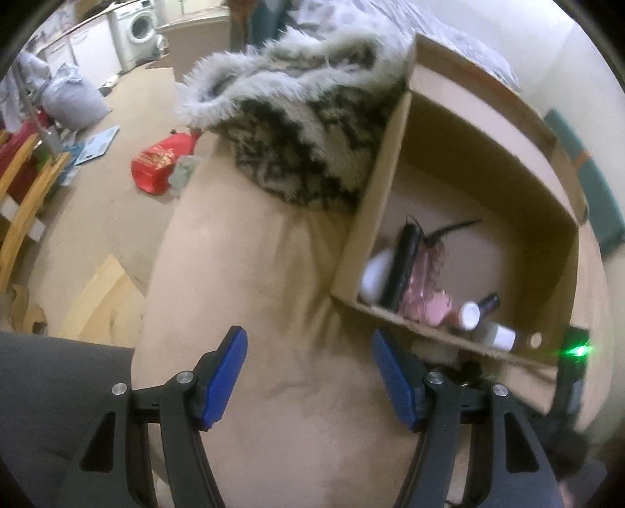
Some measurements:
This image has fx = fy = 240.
[request] how much further is the spot at (x=437, y=190) than the spot at (x=236, y=405) from the cam
Report lengths in cm.
[reply] about 7 cm
[request] From this vantage point, how far off is the spot at (x=297, y=221) (cm)?
[reply] about 25 cm
[request] Looking at this photo, is the spot at (x=275, y=266) or the spot at (x=264, y=393) farther from where the picture was taken?
[reply] the spot at (x=275, y=266)
[request] Between the spot at (x=498, y=296) and the spot at (x=191, y=406), which is at greater depth?
[reply] the spot at (x=498, y=296)
[request] Let me check the distance from the spot at (x=297, y=221) to the spot at (x=236, y=405). Report lengths in cm.
[reply] about 19 cm
